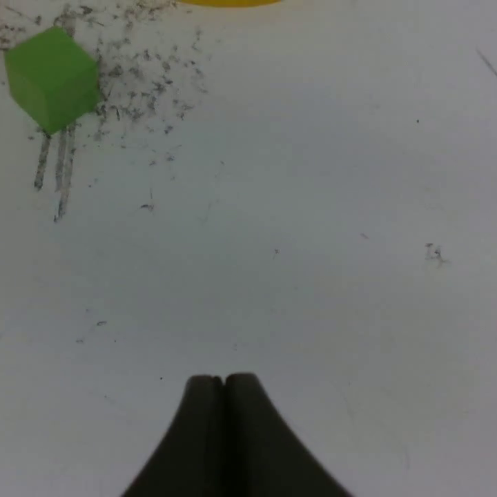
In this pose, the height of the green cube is 35 millimeters.
